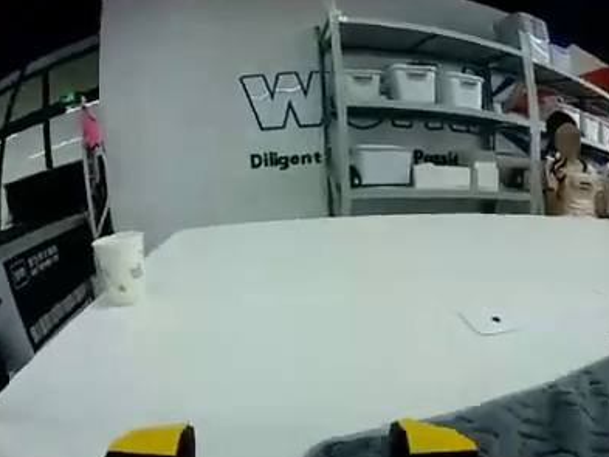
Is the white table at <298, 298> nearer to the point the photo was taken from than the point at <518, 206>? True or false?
True
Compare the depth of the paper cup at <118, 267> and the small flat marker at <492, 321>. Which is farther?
The paper cup
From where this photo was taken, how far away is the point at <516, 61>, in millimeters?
2023mm
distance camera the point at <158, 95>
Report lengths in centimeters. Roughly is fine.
218cm
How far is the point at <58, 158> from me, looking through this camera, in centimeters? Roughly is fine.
265cm
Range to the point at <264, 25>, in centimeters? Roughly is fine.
223cm
